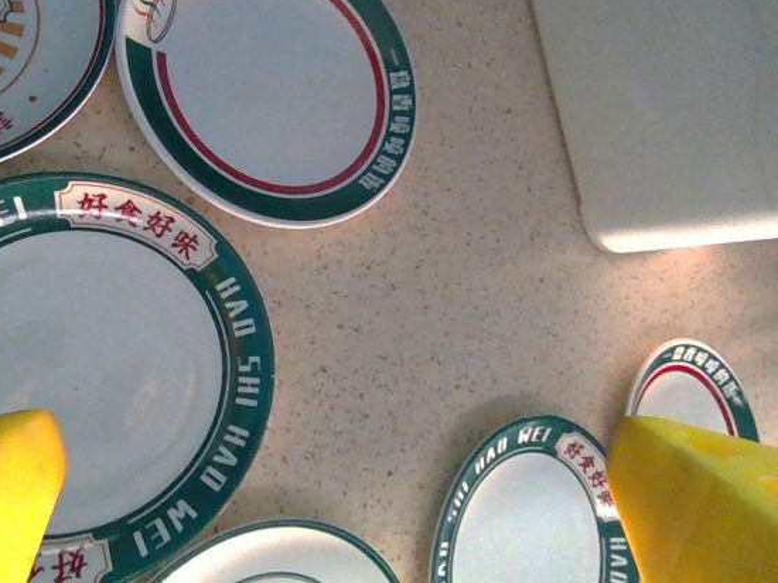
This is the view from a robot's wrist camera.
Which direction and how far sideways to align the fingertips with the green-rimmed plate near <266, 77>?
Left by 40 millimeters.
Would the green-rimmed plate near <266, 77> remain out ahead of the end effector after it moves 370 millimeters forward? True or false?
False.
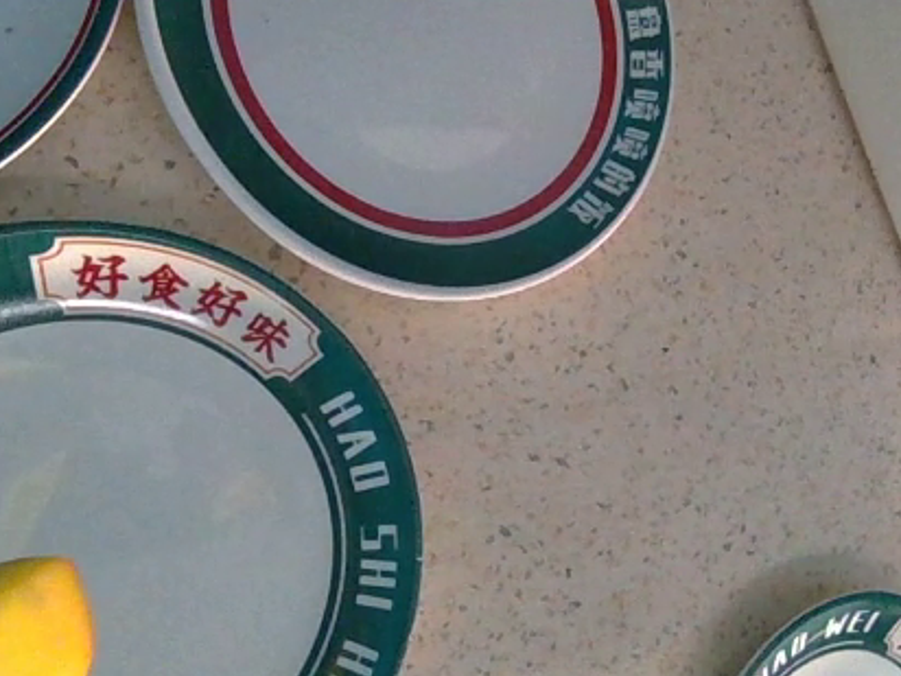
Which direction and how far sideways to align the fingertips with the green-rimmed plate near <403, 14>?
Left by 35 millimeters.
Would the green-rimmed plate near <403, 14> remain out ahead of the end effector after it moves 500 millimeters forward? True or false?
False.
